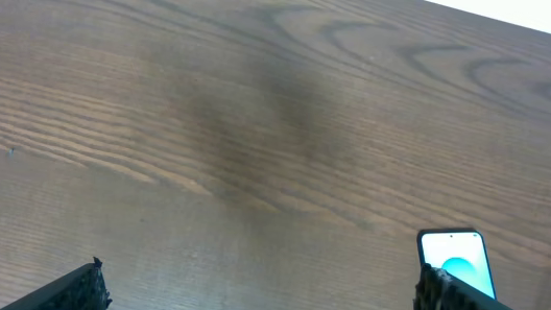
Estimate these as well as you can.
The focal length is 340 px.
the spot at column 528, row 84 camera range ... 0.482m
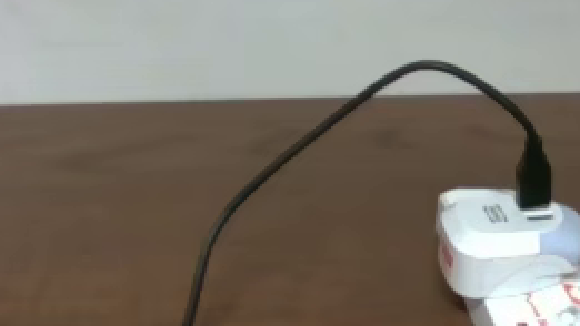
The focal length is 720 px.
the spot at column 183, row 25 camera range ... 0.591m
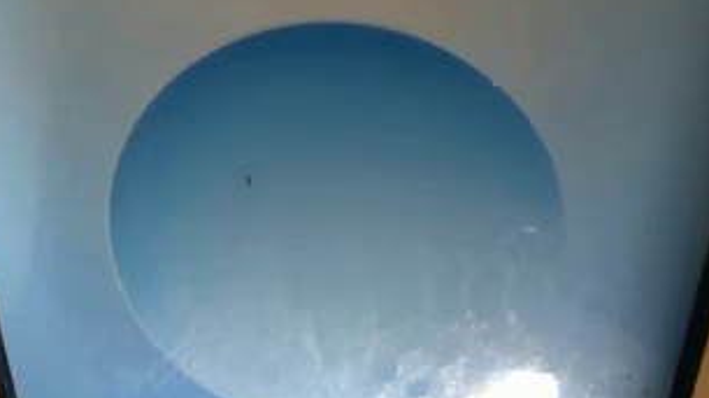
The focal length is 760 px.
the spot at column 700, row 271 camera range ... 0.075m
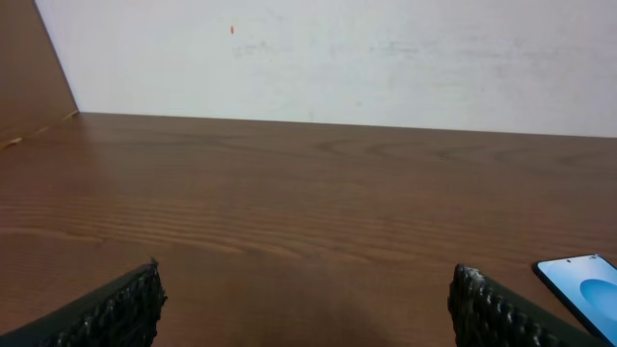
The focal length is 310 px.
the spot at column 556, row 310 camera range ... 0.271m
